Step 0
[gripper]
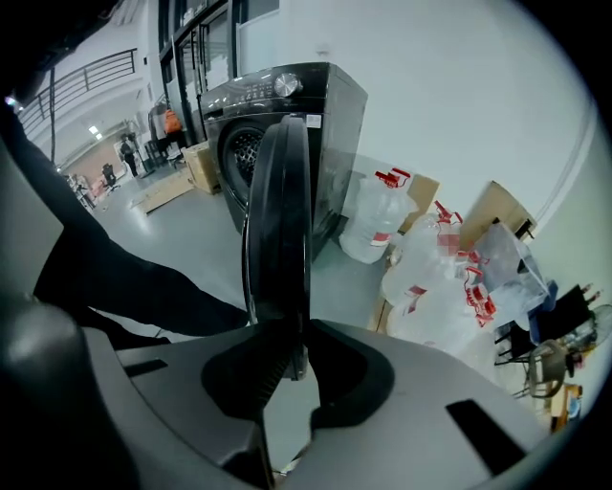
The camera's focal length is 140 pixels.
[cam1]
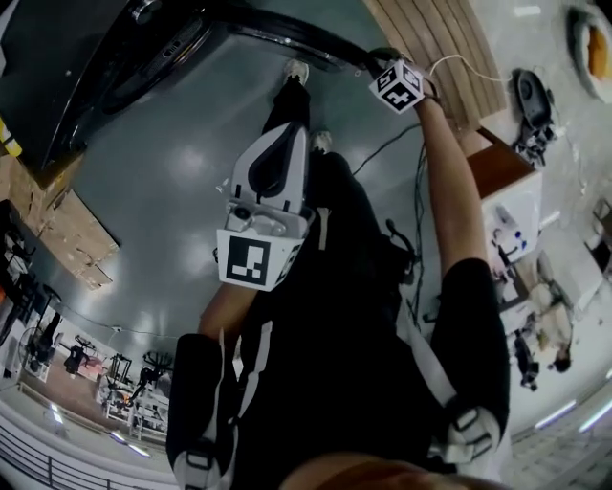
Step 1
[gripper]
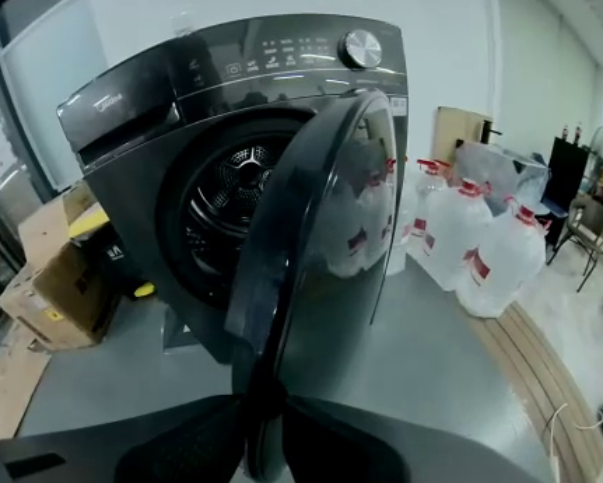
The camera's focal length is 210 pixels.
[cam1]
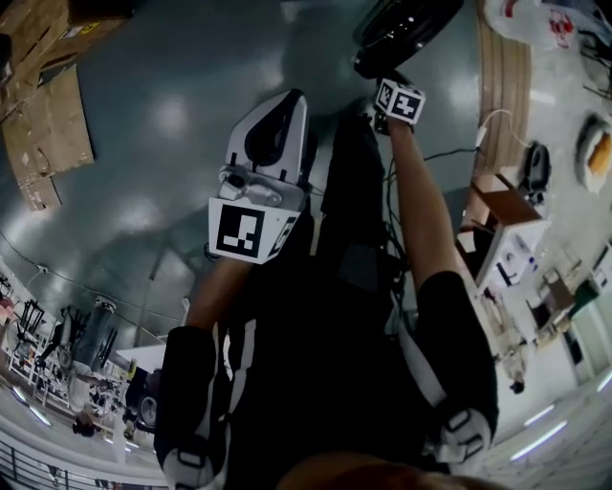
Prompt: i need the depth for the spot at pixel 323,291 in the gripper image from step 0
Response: It's about 0.765 meters away.

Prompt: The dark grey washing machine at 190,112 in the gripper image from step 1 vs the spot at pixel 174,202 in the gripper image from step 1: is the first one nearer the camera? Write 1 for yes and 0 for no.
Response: 1

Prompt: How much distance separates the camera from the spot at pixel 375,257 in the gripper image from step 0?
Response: Estimated at 0.832 meters.

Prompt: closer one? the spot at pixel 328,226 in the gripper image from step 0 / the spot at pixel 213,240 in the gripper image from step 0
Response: The spot at pixel 328,226 in the gripper image from step 0 is nearer.

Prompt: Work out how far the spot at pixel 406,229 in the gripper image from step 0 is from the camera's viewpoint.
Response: Somewhere near 1.039 meters.

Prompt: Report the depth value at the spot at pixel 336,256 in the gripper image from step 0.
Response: 0.896 meters, roughly.

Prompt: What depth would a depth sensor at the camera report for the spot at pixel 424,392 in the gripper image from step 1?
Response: It's roughly 0.559 meters from the lens.

